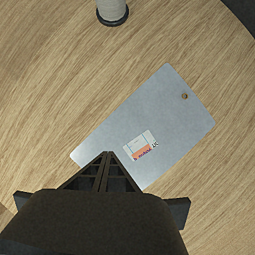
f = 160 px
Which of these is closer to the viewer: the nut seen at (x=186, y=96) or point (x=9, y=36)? the nut seen at (x=186, y=96)
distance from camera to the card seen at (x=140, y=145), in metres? ~0.450 metres
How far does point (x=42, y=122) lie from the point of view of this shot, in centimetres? ~43.4 centimetres
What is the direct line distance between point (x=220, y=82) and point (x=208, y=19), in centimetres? ~20.2 centimetres
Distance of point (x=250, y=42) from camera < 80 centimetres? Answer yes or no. yes
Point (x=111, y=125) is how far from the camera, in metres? ~0.439 metres
